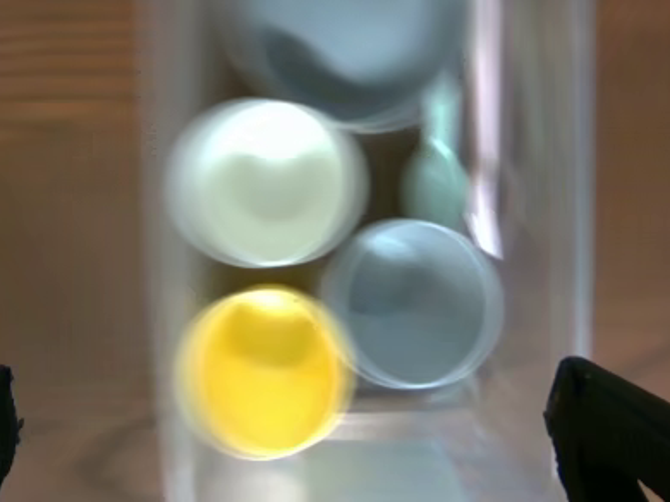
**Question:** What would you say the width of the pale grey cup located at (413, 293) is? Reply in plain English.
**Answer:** I'd put it at 7.2cm.

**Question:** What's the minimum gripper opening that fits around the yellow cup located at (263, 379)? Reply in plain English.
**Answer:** The yellow cup located at (263, 379): about 8.1cm.

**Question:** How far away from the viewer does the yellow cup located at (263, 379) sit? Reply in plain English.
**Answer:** That's 25.8cm.

